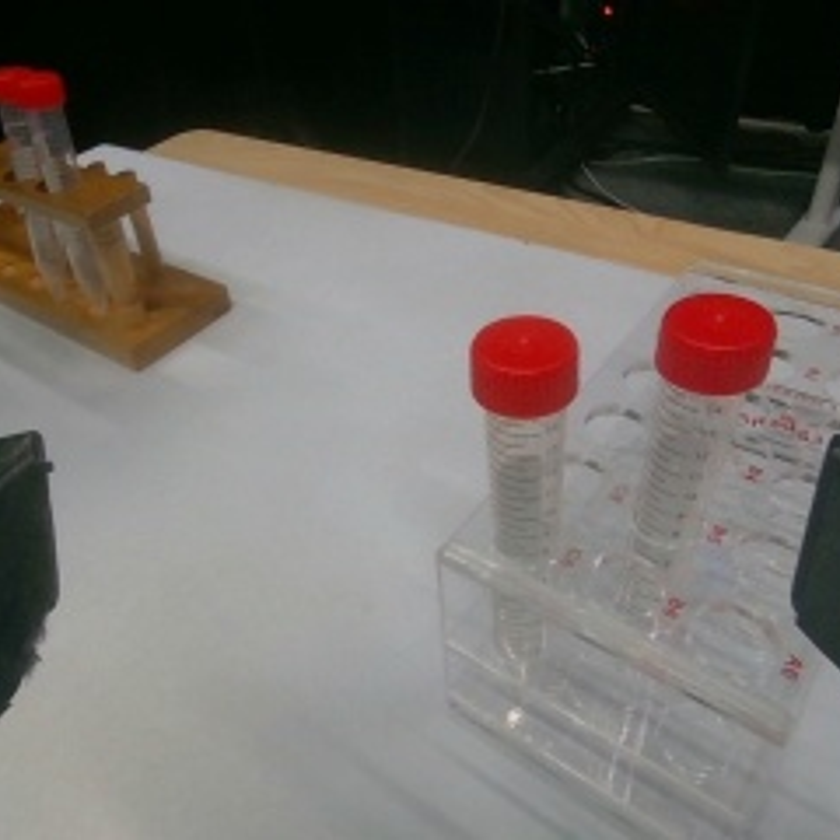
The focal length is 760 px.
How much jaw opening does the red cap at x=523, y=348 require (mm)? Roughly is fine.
19
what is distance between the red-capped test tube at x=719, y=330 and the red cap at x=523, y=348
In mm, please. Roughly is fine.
37
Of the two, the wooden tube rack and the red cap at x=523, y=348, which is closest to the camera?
red cap
